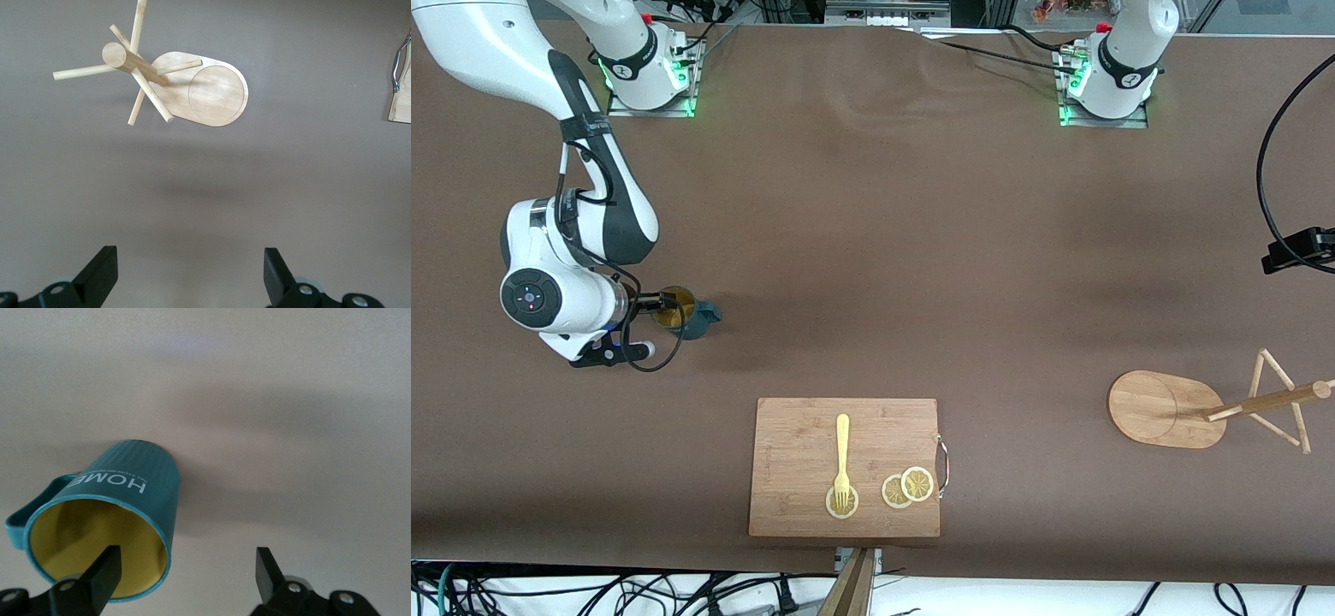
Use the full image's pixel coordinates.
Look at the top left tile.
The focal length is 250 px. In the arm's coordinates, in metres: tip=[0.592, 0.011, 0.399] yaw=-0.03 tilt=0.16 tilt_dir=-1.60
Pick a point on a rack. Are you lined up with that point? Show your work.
Rack: pixel (212, 93)
Where the gripper would land: (202, 141)
Error right in the picture ~ 0.022 m
Error up in the picture ~ 0.102 m
Picture right, in the arm's axes = (cos(yaw), sin(yaw)) = (cos(-0.03), sin(-0.03)) = (1.000, -0.030)
Picture up, in the arm's axes = (-sin(yaw), cos(yaw)) = (0.030, 1.000)
Move = error right * picture right + error up * picture up = 0.022 * (1.000, -0.030) + 0.102 * (0.030, 1.000) = (0.025, 0.101) m
Goal = tip + move = (0.592, 0.011) + (0.025, 0.101) = (0.617, 0.112) m
Distance to move = sqrt(0.025**2 + 0.101**2) = 0.104 m
Lined up (within 0.02 m)? 0.104 >= 0.02, so no
